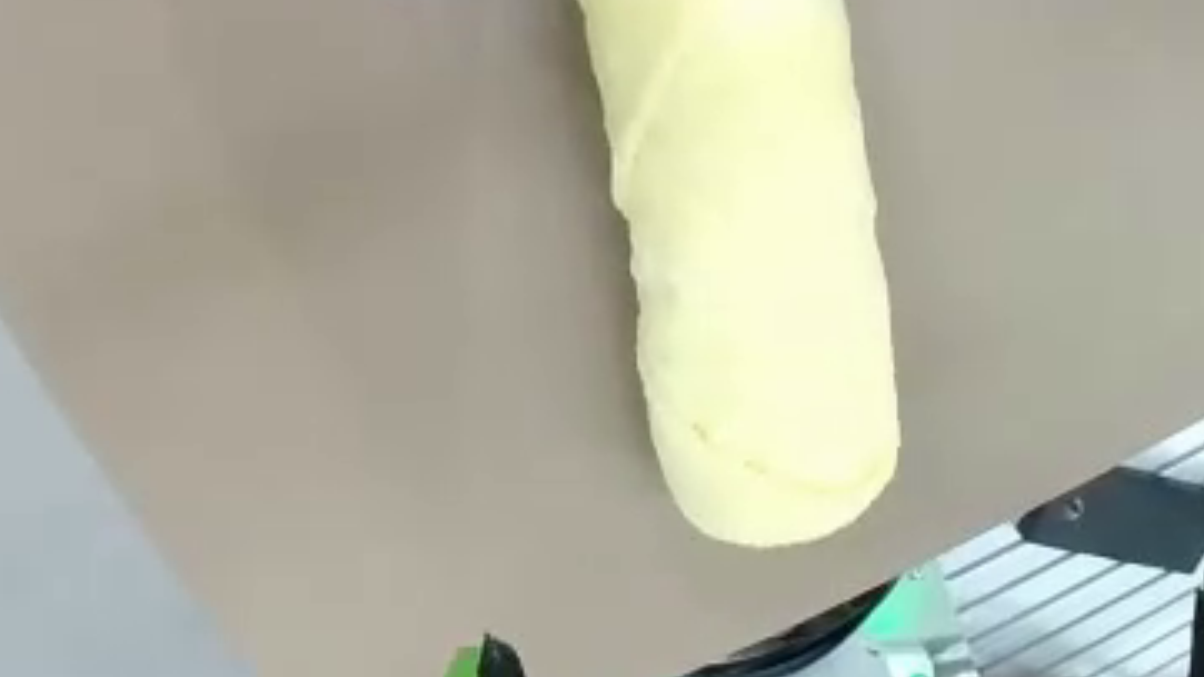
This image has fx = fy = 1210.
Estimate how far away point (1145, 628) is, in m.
0.798
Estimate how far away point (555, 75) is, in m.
0.401
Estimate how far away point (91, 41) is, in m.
0.355
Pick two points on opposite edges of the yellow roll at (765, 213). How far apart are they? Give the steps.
Real size ≈ 7.8 cm
Opposite edges: (630, 236), (871, 195)
Size in the image = √((871 - 630)² + (236 - 195)²) = 244 px
